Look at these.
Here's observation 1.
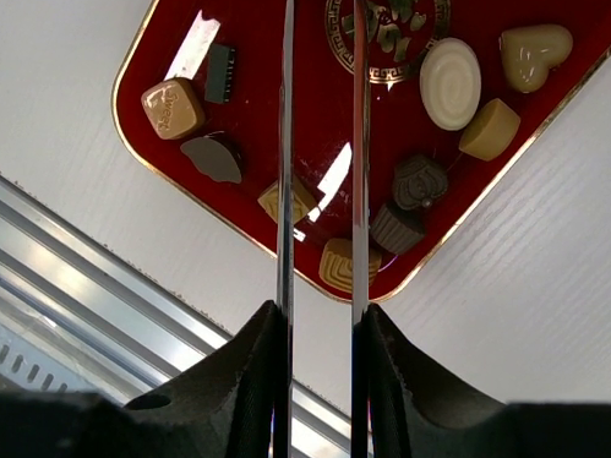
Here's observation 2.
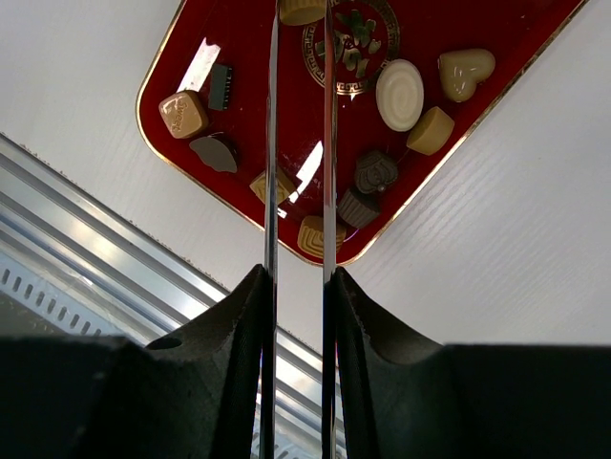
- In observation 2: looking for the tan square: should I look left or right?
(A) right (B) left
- B
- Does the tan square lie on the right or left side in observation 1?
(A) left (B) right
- A
